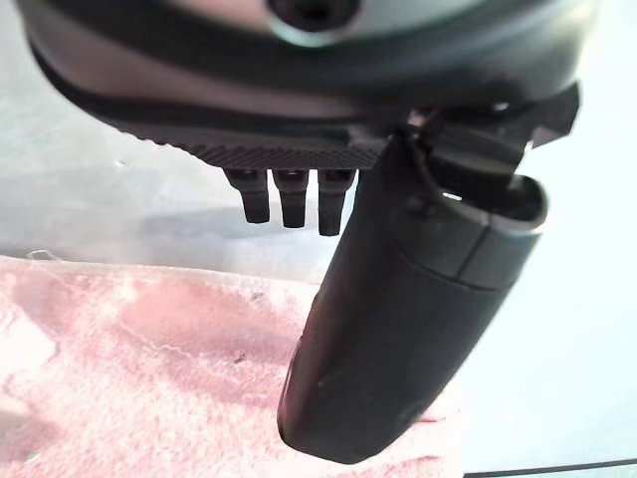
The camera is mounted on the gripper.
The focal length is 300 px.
Query: Distance from the surface at (300,401) to the surface at (310,440)? Measure in centimeters.
Result: Approx. 1.2 cm.
Query: Who is nearer to the camera, the surface at (77,310) or the surface at (539,338)?
Result: The surface at (77,310).
Query: closest to cam between the surface at (496,199) and the surface at (180,346)?
Result: The surface at (496,199).
Query: Along the viewing direction, how far away is the surface at (540,446)? Measure in centimeters.
Result: Approx. 29.1 cm.
Query: So how far away from us is the surface at (300,401) in this picture? Measure in centimeters.
Result: Approx. 8.5 cm.
Query: From the camera, how far is the surface at (310,440)? Measure in centimeters.
Result: Approx. 8.6 cm.
